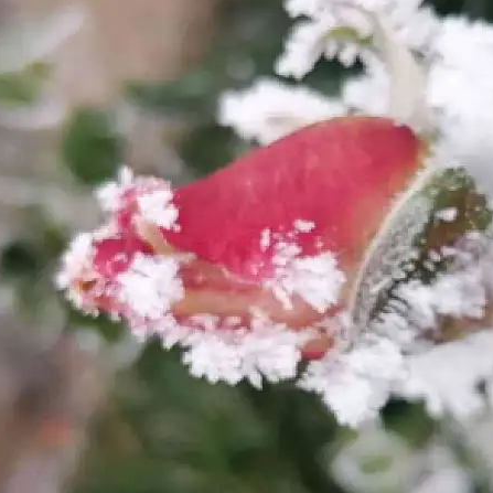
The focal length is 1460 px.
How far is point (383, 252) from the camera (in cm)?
10.9
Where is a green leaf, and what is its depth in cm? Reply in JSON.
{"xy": [417, 240], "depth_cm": 11.1}
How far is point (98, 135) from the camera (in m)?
0.208
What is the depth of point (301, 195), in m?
0.108
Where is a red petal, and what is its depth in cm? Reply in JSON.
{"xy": [299, 190], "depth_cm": 10.8}
